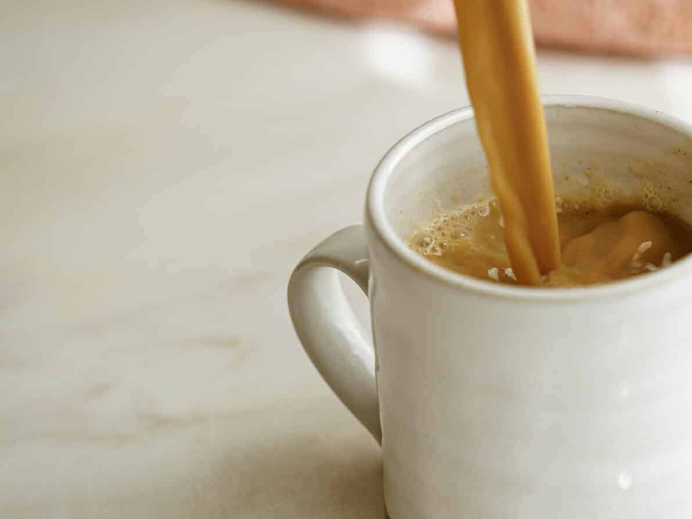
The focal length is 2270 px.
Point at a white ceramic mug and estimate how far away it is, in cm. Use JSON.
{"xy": [540, 379], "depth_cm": 47.5}
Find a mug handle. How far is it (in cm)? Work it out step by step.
Position in the image: (338, 321)
Opposite edges: (324, 238), (379, 442)
Size in pixels = sqrt((379 - 324)^2 + (442 - 238)^2) = 211 px
Physical size: about 5.0 cm
Distance = focal length * physical size / size in pixels = 2270 * 5.0 / 211 = 53.8 cm
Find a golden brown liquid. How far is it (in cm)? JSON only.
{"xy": [580, 242], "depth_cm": 54.2}
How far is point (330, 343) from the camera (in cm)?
54.1
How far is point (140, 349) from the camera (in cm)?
61.7
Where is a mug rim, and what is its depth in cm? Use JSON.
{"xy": [538, 290], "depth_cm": 46.7}
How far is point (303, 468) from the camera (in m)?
0.572
